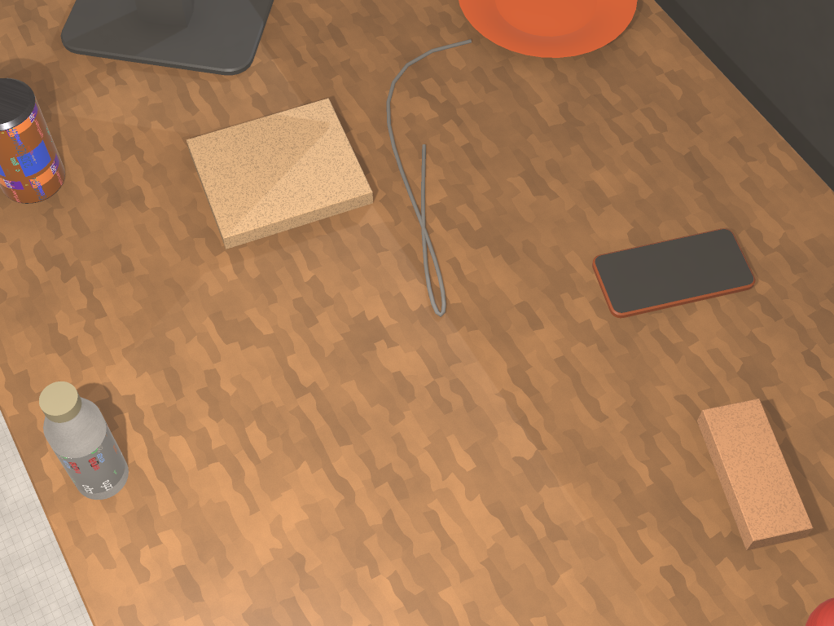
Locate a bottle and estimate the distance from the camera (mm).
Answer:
[82,442], 938 mm

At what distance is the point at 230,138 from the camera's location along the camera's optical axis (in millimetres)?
1214

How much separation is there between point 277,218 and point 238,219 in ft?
0.13

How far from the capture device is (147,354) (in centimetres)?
110.5

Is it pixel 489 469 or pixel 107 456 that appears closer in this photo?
pixel 107 456

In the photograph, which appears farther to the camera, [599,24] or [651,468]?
[599,24]

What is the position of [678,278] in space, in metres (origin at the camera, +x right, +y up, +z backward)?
(0.257, 0.034, -1.143)

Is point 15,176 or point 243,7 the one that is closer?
point 15,176

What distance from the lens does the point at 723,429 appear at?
1041 mm

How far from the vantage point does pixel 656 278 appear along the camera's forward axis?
114.3cm

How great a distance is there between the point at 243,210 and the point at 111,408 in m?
0.24

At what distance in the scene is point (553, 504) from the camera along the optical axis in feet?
3.38

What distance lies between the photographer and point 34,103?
3.641 feet

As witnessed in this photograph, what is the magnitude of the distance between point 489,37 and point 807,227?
40.0 cm

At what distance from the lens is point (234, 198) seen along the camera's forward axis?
1175 mm

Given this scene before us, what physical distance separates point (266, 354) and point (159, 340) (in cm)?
10.5

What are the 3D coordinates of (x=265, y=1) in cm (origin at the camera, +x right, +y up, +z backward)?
(-17.3, 35.6, -133.2)

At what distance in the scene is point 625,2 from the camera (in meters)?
1.33
